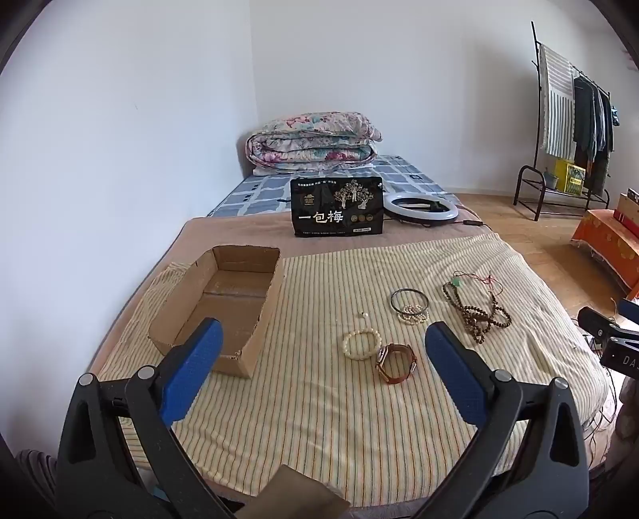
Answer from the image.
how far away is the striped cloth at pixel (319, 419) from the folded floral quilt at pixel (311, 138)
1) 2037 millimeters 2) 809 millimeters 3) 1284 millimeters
3
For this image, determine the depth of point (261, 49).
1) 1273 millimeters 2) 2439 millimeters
1
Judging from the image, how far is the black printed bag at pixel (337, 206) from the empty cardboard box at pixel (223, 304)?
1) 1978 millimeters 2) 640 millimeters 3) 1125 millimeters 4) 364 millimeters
4
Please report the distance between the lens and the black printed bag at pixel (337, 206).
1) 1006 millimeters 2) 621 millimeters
2
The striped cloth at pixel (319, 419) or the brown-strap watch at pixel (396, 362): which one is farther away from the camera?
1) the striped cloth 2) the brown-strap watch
2
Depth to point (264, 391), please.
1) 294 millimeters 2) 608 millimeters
1
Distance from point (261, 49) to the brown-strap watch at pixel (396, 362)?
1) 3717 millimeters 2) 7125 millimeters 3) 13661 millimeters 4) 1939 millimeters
4
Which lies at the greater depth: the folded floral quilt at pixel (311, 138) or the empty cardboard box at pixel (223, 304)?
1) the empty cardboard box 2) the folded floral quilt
2
